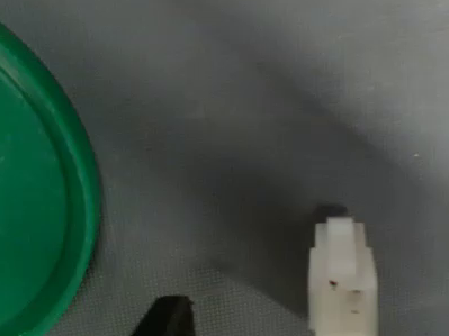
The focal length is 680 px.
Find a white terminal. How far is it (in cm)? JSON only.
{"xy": [341, 275], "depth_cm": 12.1}
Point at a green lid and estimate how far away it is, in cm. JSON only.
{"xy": [24, 174], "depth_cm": 13.5}
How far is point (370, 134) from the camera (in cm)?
13.5
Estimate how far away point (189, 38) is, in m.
0.128
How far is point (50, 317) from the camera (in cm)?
14.2
